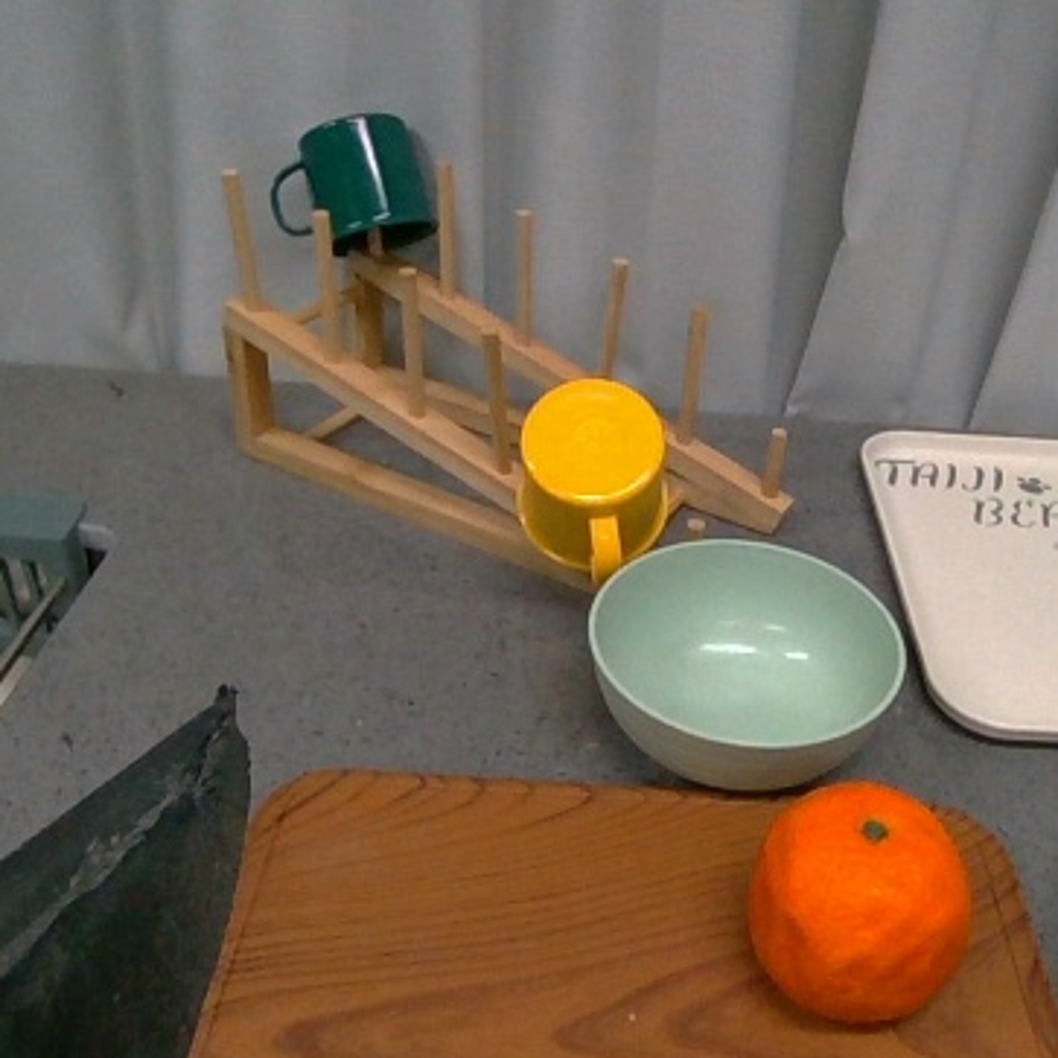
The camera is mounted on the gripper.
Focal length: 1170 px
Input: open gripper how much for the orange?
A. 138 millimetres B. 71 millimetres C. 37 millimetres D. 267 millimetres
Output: B
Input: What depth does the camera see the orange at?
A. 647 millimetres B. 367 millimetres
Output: B
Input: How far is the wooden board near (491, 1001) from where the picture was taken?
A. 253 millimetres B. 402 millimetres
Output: B
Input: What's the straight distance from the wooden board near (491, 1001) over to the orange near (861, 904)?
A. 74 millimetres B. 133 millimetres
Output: B
